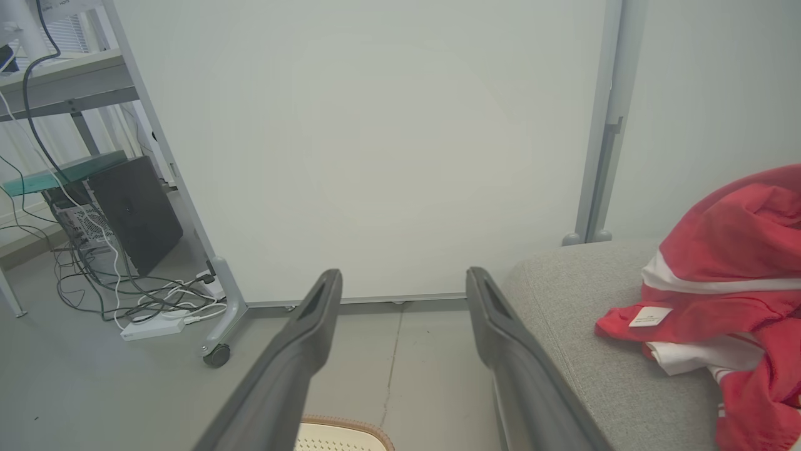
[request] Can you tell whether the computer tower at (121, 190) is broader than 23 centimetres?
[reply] Yes.
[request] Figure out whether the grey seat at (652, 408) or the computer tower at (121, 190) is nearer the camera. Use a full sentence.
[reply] Between the computer tower at (121, 190) and the grey seat at (652, 408), the one that comes first in depth is the grey seat.
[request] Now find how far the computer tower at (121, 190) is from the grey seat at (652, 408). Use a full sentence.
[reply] Measured point to point, the grey seat at (652, 408) and the computer tower at (121, 190) are 180.1 centimetres apart.
